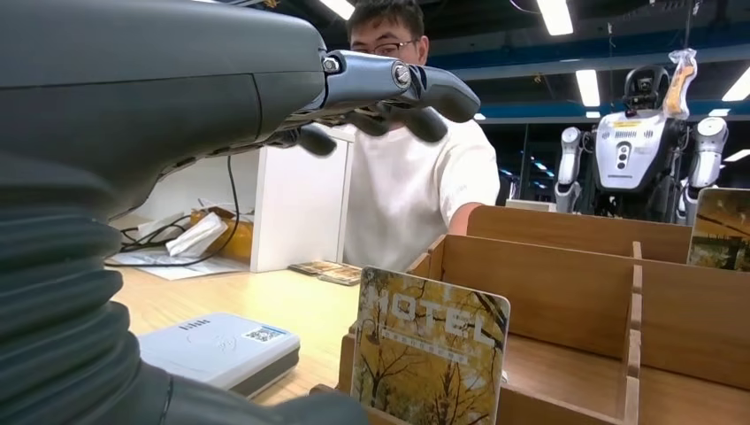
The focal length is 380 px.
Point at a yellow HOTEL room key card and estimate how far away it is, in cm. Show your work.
Location: (431, 351)
Endpoints: (354, 341), (503, 361)
Size in the image = √((503 − 354)² + (361 − 341)²) = 150 px
True size ≈ 5.0 cm
Distance = focal length × true size / size in the image = 380 × 5.0 / 150 = 12.7 cm
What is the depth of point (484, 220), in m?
0.24
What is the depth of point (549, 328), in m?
0.19
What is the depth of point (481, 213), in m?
0.24
